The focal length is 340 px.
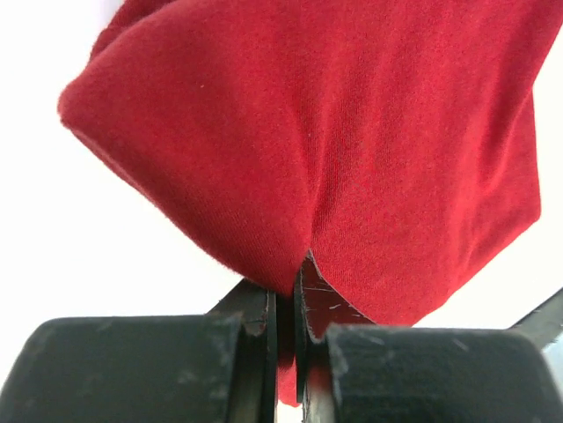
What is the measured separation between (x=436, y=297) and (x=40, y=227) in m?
0.22

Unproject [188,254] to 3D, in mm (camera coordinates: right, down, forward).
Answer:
(-46, 20, 163)

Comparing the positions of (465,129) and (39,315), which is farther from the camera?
(465,129)

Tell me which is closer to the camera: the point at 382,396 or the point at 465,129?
the point at 382,396

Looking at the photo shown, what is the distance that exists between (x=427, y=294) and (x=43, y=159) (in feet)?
0.69

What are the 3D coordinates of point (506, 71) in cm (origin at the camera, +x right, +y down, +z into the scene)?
(12.2, -7.7, 18.8)

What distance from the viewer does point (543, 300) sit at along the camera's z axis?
1.374 ft

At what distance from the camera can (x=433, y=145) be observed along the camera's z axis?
182 millimetres

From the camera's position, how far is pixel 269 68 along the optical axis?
0.366 ft

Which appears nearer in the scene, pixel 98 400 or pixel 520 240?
pixel 98 400

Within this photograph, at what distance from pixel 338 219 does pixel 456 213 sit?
9.0 cm

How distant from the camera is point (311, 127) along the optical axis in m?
0.13

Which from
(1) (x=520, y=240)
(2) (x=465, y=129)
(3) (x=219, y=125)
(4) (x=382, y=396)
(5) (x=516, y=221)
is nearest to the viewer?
(4) (x=382, y=396)

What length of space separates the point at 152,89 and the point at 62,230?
0.258ft

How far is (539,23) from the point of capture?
182 mm

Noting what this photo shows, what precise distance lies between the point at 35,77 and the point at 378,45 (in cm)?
12.6

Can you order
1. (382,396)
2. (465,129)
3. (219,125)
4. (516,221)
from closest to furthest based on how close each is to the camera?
(382,396), (219,125), (465,129), (516,221)

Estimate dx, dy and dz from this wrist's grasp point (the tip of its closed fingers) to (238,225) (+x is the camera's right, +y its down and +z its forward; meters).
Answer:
(-0.015, -0.015, -0.050)

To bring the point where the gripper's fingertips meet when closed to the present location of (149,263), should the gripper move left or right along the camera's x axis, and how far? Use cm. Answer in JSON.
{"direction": "left", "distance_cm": 6.3}

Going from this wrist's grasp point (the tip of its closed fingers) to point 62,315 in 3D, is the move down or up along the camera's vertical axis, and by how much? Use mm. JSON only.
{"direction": "down", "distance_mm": 26}

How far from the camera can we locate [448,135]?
0.607ft

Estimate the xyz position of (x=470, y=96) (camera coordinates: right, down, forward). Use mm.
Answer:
(100, -63, 184)

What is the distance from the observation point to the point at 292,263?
0.11 m

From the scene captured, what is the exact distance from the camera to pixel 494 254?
24.4 cm

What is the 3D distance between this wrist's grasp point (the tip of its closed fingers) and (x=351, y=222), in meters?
0.04

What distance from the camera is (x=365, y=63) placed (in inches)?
5.58

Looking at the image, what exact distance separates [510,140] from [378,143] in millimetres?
113
